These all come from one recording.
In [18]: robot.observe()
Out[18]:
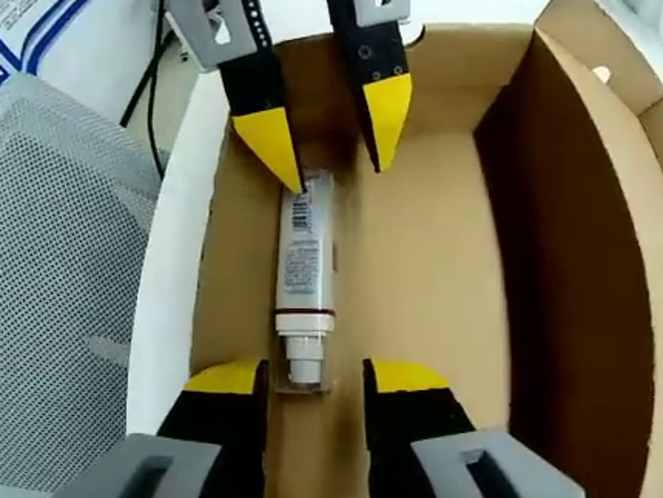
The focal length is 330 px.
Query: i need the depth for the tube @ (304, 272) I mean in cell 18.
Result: 15.6 cm, roughly.
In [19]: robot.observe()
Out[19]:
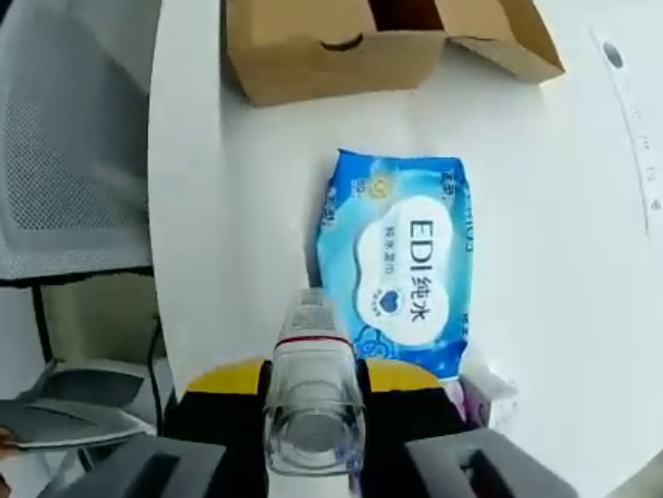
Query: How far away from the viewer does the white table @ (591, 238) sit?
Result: It's roughly 26.4 cm from the lens.
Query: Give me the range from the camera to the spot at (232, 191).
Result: Around 27.0 cm.
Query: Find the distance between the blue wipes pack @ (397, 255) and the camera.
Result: About 22.5 cm.
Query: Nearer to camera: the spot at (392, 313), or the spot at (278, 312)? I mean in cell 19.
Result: The closer one is the spot at (392, 313).
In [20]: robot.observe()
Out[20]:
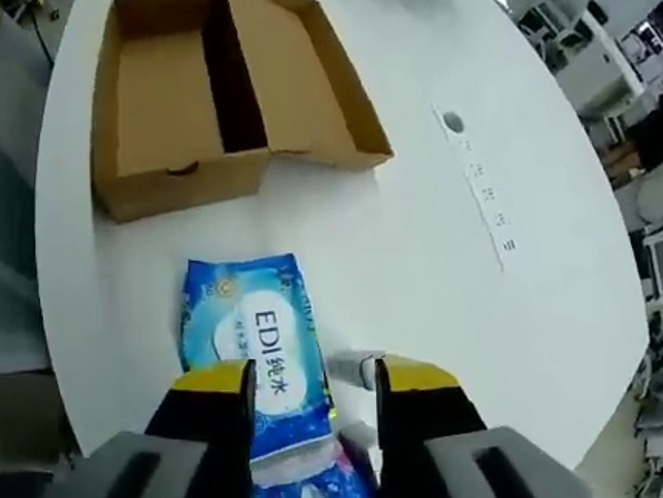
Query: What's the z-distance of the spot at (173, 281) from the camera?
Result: 28.9 cm from the camera.
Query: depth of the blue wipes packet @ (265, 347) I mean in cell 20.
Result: The depth is 26.3 cm.
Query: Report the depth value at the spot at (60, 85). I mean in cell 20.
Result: Close to 28.5 cm.
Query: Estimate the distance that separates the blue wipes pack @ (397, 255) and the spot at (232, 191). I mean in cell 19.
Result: Roughly 15.0 cm in a straight line.
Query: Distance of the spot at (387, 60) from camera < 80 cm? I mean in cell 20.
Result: yes
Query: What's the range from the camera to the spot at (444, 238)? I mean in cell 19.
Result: It's roughly 22.8 cm from the lens.
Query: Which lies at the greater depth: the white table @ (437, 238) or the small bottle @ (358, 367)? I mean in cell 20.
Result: It would be the white table.
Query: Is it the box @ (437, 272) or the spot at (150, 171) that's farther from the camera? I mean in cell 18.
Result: The spot at (150, 171) is deeper.
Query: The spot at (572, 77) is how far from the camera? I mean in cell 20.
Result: Looks like 198.1 cm.
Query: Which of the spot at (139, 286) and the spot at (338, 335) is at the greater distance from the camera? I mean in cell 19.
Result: Farther: the spot at (139, 286)
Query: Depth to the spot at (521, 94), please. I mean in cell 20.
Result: Roughly 58.3 cm.
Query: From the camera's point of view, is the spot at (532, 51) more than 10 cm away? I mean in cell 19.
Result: yes
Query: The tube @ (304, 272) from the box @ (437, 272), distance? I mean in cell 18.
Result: Looks like 7.3 cm.
